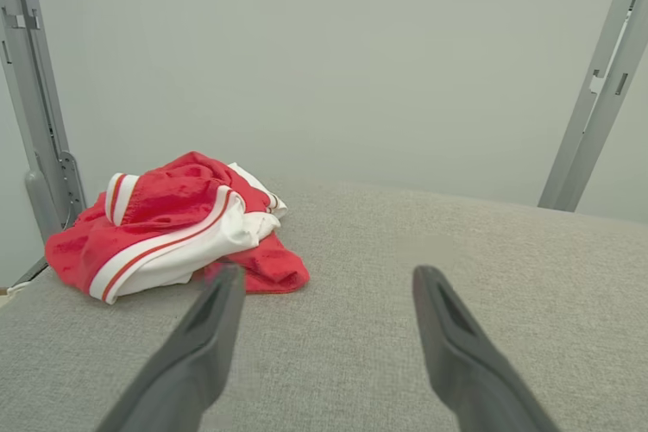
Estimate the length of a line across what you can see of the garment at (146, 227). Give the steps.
Physical span ~ 18.8 cm
Edge pixels: (57, 233), (279, 220)
Span in the image = sqrt((279 - 57)**2 + (233 - 220)**2) = 222 px
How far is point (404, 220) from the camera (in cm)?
43.7
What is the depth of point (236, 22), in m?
0.720
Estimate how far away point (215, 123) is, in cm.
81.8
